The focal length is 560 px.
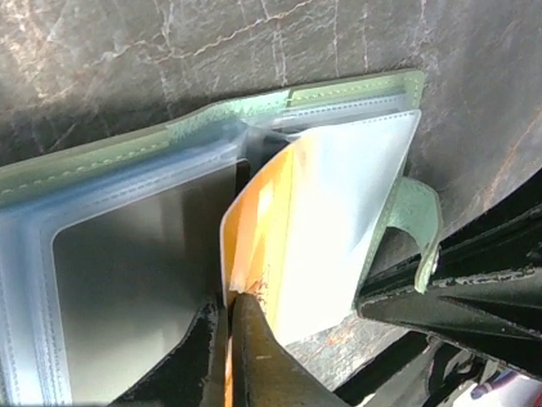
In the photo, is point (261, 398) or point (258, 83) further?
point (258, 83)

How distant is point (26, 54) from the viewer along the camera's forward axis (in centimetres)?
10.5

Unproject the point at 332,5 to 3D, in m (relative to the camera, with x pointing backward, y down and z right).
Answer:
(-0.151, -0.052, 0.016)

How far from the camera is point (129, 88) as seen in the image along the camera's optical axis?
0.123 m

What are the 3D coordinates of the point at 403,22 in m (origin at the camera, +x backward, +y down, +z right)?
(-0.172, -0.054, 0.039)

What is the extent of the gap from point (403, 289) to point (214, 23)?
12.5cm

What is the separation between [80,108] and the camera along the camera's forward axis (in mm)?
117

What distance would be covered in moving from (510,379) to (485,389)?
0.074 feet

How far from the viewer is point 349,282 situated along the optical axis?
8.34 inches

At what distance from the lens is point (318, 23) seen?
150 mm

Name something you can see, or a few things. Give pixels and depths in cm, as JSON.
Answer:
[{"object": "orange-gold credit card", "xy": [260, 215], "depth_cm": 15.3}, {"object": "light blue pockets", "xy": [21, 299], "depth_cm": 12.8}]

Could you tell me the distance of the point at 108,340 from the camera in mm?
152

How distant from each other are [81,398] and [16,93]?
0.303 feet

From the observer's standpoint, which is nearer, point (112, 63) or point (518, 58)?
point (112, 63)

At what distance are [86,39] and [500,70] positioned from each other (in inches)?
6.62

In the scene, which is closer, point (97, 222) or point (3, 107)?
point (3, 107)

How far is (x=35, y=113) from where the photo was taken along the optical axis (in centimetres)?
11.2

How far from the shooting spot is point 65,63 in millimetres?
111
